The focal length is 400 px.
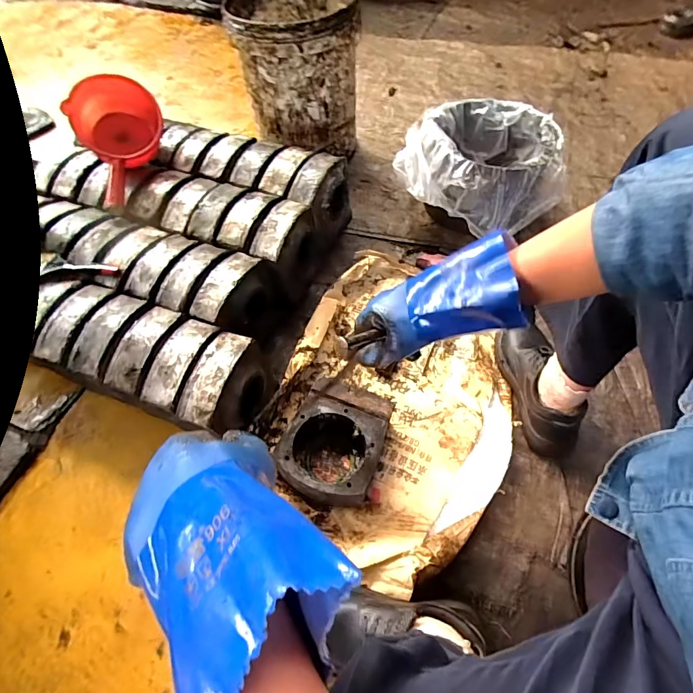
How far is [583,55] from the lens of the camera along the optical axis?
1.101 meters

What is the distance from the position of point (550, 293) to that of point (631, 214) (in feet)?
0.301

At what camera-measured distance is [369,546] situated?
59.4 centimetres

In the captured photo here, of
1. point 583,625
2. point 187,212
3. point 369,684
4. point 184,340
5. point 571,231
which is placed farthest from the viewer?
point 187,212

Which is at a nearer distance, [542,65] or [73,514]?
[73,514]

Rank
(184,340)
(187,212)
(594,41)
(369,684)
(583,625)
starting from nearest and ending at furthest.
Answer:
(369,684), (583,625), (184,340), (187,212), (594,41)

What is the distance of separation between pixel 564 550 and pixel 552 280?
464mm

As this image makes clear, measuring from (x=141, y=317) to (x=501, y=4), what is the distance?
4.658ft

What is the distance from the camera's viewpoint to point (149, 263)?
0.714 meters

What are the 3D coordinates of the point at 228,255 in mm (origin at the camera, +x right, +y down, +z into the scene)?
(-214, -165, 723)

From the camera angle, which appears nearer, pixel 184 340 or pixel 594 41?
pixel 184 340

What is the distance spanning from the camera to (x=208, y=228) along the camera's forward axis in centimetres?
76.2

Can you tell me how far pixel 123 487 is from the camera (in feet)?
2.205

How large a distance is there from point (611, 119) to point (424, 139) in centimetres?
56.5

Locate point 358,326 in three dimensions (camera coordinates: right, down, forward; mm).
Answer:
(15, -24, 475)

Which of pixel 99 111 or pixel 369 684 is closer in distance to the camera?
pixel 369 684

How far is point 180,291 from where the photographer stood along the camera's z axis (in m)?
0.681

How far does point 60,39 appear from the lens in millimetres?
1416

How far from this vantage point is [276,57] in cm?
79.7

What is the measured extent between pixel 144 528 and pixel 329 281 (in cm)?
70.2

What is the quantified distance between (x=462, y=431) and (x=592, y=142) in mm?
846

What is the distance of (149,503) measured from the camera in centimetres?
23.7

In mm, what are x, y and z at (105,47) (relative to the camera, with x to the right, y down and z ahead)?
(-819, -1015, 1348)
